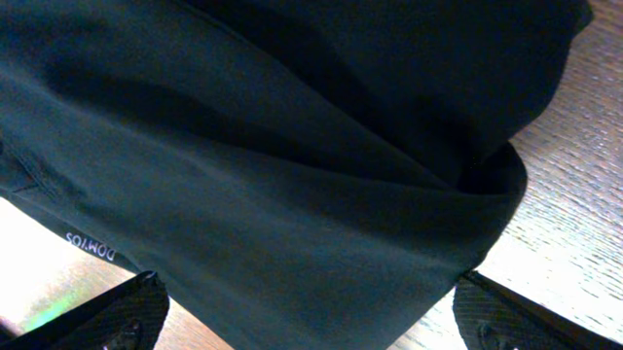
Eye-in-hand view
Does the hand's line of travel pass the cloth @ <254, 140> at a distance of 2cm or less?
No
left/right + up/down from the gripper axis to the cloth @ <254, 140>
Left: 20mm, up: 34mm
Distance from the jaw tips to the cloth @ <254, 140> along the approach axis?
39mm
